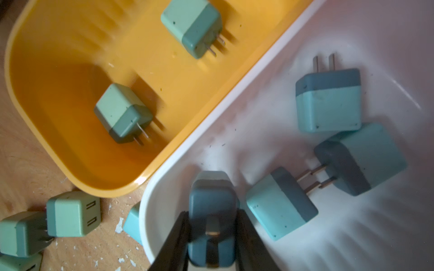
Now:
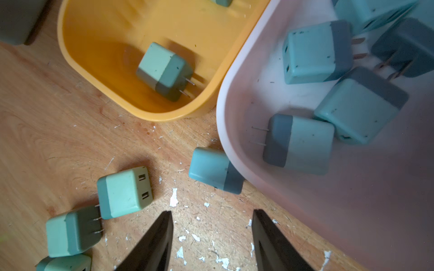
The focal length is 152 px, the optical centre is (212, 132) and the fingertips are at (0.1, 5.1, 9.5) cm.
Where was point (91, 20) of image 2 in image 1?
[49, 49]
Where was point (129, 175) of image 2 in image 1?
[77, 205]
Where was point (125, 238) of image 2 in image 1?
[73, 247]
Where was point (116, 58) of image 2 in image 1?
[79, 81]
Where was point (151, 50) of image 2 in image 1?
[110, 93]
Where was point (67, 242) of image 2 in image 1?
[16, 246]
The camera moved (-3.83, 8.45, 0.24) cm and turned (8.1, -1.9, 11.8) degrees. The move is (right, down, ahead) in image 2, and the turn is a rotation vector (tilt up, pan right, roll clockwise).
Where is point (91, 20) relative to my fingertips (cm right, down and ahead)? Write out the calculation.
Match in image 1: (49, 49)
Lens distortion: small
Corrected for the turn = (49, 49) rotated by (-8.1, 1.9, -11.8) degrees = (57, 108)
Parallax in y = 108 - 20 = 88 px
Pixels from centre = 108 - 132 = -24 px
Depth = (focal length × move down - pixels from centre × move ahead) / parallax = (152 × 8.45 - (-24) × 0.24) / 88 = (1284.4 - (-5.76)) / 88 = 1290.16 / 88 = 14.7 cm
Right of the camera ≈ -11.7 cm
Down from the camera ≈ -10.1 cm
Offset = (right, down, depth) - fingertips = (-11.7, -10.1, 14.7) - (0.1, 5.1, 9.5) = (-11.8, -15.2, 5.2) cm
Would closing now pinch that exact spot? no
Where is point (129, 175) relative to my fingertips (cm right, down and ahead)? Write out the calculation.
Match in image 1: (77, 205)
Lens distortion: small
Corrected for the turn = (77, 205) rotated by (-8.1, 1.9, -11.8) degrees = (94, 259)
Parallax in y = 259 - 175 = 84 px
Pixels from centre = 259 - 132 = 127 px
Depth = (focal length × move down - pixels from centre × move ahead) / parallax = (152 × 8.45 - 127 × 0.24) / 84 = (1284.4 - 30.48) / 84 = 1253.92 / 84 = 14.9 cm
Right of the camera ≈ -8.1 cm
Down from the camera ≈ 4.0 cm
Offset = (right, down, depth) - fingertips = (-8.1, 4.0, 14.9) - (0.1, 5.1, 9.5) = (-8.2, -1.1, 5.4) cm
Would closing now pinch that exact spot? no
